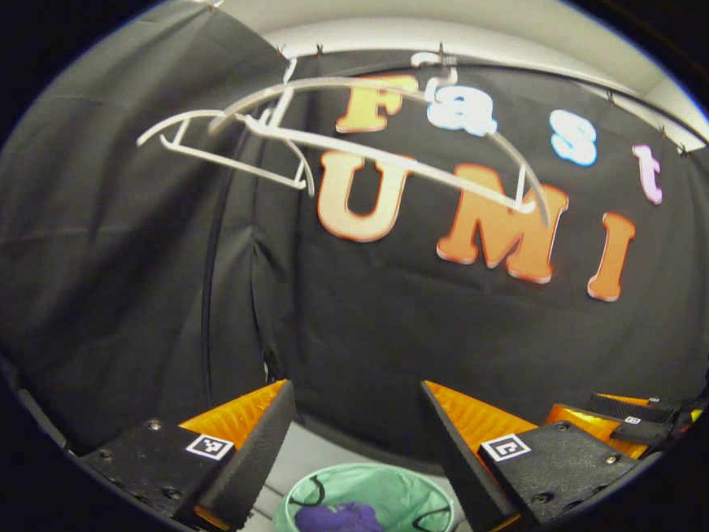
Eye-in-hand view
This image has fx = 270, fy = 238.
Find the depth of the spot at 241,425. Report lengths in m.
About 0.09 m.
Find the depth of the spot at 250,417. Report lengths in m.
About 0.10 m.
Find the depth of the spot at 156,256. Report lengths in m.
About 0.61 m.
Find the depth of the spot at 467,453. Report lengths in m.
About 0.07 m.
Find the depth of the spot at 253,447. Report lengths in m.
About 0.08 m.
